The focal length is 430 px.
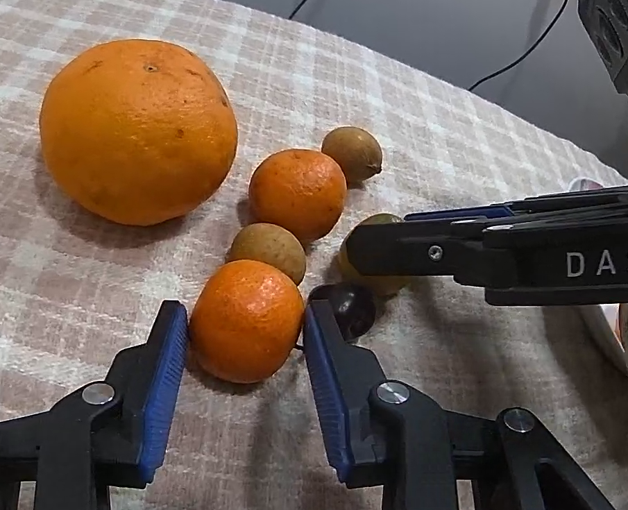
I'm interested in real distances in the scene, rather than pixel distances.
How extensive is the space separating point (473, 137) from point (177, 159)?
0.794 ft

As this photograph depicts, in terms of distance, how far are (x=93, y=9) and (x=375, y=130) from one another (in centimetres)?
19.2

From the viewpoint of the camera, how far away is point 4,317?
0.107 m

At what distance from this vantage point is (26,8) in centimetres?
18.5

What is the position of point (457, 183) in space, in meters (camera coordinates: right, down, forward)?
(0.090, -0.042, 0.252)

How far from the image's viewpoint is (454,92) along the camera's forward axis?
0.329 metres

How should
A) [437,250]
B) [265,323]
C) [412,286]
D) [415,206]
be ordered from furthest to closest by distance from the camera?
1. [415,206]
2. [412,286]
3. [437,250]
4. [265,323]

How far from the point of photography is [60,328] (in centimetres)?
11.5

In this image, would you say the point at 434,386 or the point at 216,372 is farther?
the point at 434,386

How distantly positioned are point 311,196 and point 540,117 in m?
0.549

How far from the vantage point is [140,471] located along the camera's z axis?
6.6 cm

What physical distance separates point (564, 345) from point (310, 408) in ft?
0.534

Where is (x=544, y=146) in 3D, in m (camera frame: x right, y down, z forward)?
(0.222, -0.094, 0.354)

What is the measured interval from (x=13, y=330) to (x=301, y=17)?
17.57 inches

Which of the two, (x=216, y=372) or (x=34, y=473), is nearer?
(x=34, y=473)

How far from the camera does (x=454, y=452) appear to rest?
73 millimetres

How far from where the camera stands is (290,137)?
0.694 ft

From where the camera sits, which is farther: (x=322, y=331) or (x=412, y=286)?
(x=412, y=286)

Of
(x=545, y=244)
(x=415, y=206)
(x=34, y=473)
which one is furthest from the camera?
(x=415, y=206)

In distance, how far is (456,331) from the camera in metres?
0.185

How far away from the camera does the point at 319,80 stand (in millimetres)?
250

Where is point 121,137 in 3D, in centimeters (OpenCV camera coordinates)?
(-5.6, -3.4, 11.2)

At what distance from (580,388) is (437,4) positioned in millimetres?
418
